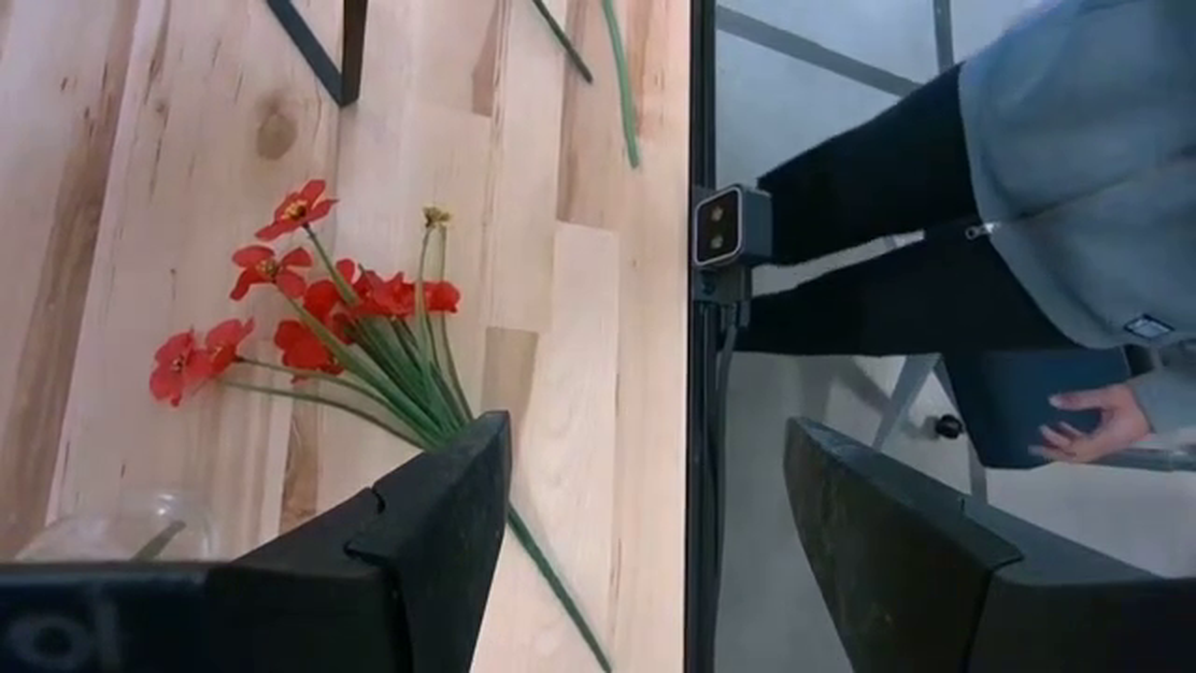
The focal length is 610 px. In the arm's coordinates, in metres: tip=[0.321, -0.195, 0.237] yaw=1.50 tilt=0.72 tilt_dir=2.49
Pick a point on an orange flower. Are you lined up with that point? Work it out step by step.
Orange flower: pixel (301, 208)
Going straight down, the gripper lands at: (428, 472)
Error right in the picture ≈ -0.071 m
Error up in the picture ≈ 0.109 m
Picture right, in the arm's axes = (cos(yaw), sin(yaw)) = (cos(1.50), sin(1.50)) = (0.071, 0.997)
Picture up, in the arm's axes = (-sin(yaw), cos(yaw)) = (-0.997, 0.071)
Move = error right × picture right + error up × picture up = -0.071 × (0.071, 0.997) + 0.109 × (-0.997, 0.071) = (-0.114, -0.063) m
New position = tip + move = (0.321, -0.195) + (-0.114, -0.063) = (0.207, -0.258) m
Distance to move = √((-0.114)² + (-0.063)²) = 0.130 m
Lined up (within 0.02 m)? 0.130 ≥ 0.02, so no
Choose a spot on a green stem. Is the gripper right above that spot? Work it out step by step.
Green stem: pixel (625, 86)
Going straight down, the gripper lands at: (428, 472)
Error right in the picture ≈ 0.109 m
Error up in the picture ≈ 0.252 m
Picture right, in the arm's axes = (cos(yaw), sin(yaw)) = (cos(1.50), sin(1.50)) = (0.071, 0.997)
Picture up, in the arm's axes = (-sin(yaw), cos(yaw)) = (-0.997, 0.071)
Move = error right × picture right + error up × picture up = 0.109 × (0.071, 0.997) + 0.252 × (-0.997, 0.071) = (-0.244, 0.127) m
New position = tip + move = (0.321, -0.195) + (-0.244, 0.127) = (0.077, -0.068) m
Distance to move = √((-0.244)² + 0.127²) = 0.275 m
Lined up (within 0.02 m)? 0.275 ≥ 0.02, so no
